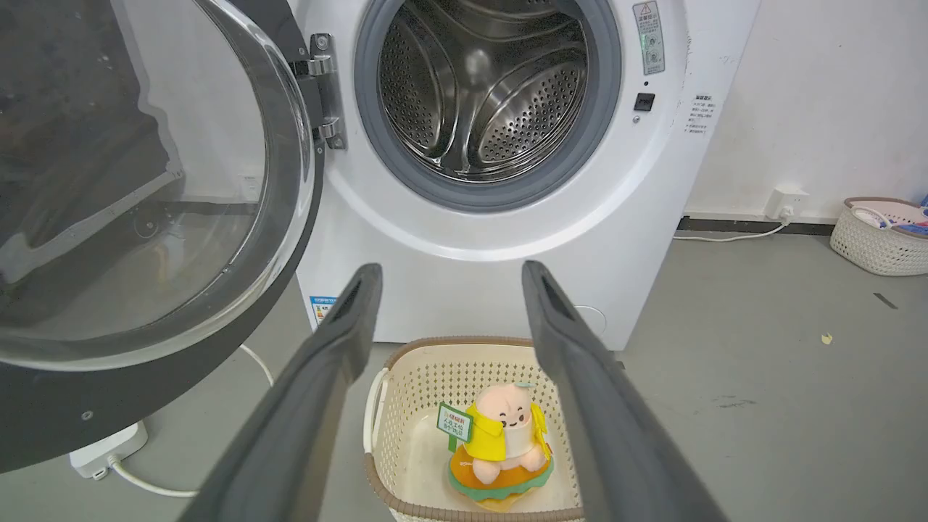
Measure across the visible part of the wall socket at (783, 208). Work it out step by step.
Physical size: about 10.9 cm
Endpoints: (778, 220), (794, 187)
Size in the image = sqrt((794 - 778)^2 + (220 - 187)^2) = 37 px
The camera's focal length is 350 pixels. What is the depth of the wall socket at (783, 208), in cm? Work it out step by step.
Depth = focal length * physical size / size in the image = 350 * 10.9 / 37 = 103.1 cm
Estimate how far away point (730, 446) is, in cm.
56.1
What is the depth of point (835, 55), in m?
0.84
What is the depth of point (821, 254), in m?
1.04
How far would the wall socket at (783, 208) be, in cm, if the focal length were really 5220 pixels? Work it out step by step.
Depth = focal length * physical size / size in the image = 5220 * 10.9 / 37 = 1537.8 cm
